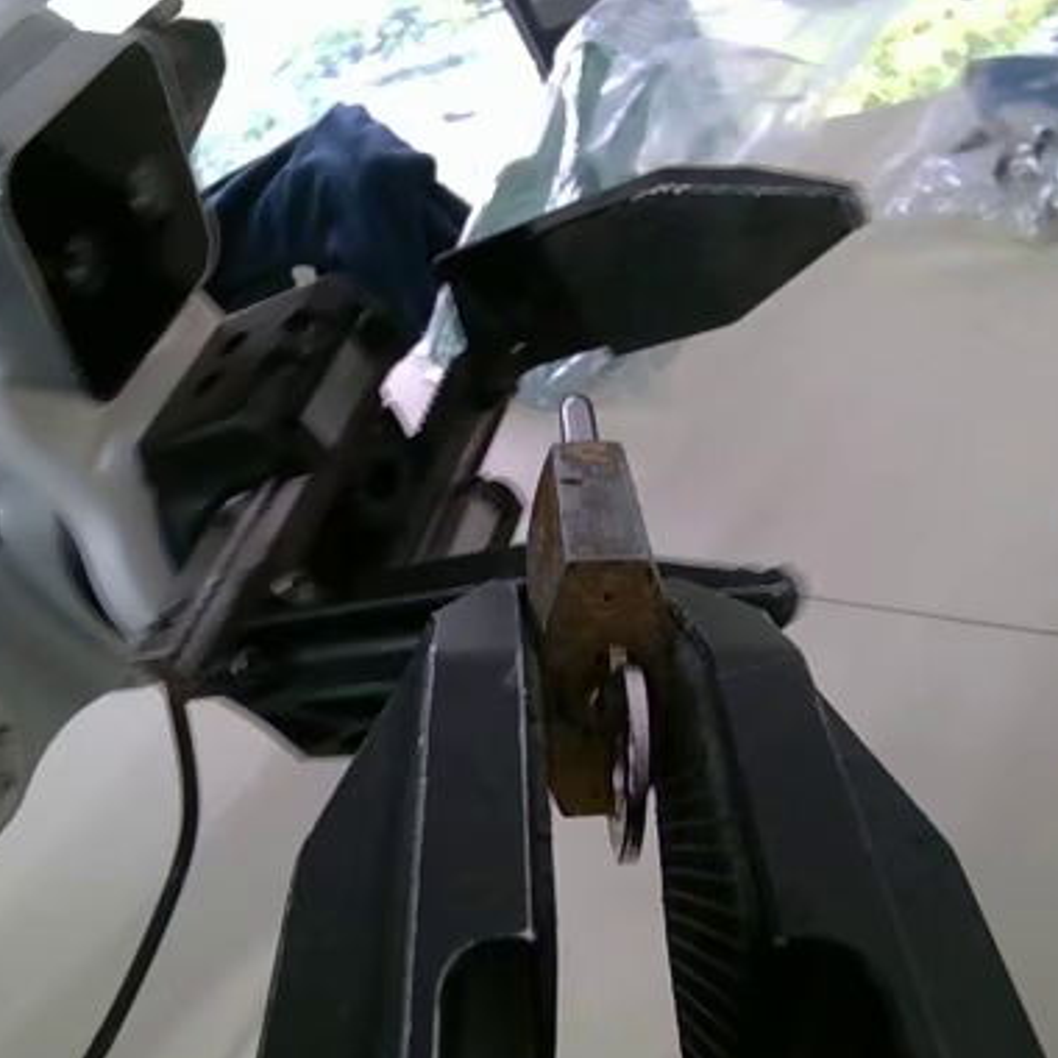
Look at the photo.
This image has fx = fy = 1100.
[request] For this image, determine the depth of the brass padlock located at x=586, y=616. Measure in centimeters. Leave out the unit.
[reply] 9
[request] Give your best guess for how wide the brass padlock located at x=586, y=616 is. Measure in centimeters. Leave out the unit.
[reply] 1
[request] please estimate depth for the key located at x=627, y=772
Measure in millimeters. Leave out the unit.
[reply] 81
